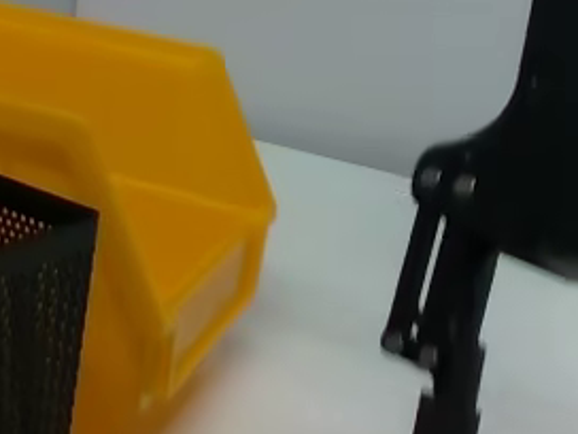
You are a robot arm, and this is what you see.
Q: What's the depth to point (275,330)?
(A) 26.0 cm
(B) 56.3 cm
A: B
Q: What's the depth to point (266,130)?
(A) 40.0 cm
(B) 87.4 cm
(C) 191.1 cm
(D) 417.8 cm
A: B
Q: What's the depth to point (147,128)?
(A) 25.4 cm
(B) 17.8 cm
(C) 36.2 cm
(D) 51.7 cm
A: D
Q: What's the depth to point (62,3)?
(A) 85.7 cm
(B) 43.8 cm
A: A
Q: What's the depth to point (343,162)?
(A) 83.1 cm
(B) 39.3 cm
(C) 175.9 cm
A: A
